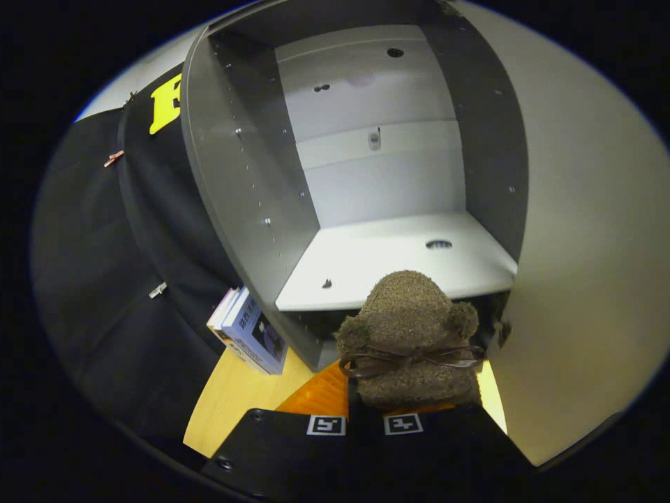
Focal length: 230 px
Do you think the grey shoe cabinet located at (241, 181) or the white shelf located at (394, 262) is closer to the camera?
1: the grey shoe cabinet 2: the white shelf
1: the grey shoe cabinet
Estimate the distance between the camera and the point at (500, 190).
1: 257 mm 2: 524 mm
1: 257 mm
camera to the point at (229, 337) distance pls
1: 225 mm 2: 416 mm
2: 416 mm
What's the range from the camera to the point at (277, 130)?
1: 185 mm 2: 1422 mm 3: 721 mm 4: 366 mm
4: 366 mm
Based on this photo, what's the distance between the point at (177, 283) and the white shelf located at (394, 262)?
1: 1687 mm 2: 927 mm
2: 927 mm
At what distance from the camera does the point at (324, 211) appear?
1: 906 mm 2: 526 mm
2: 526 mm
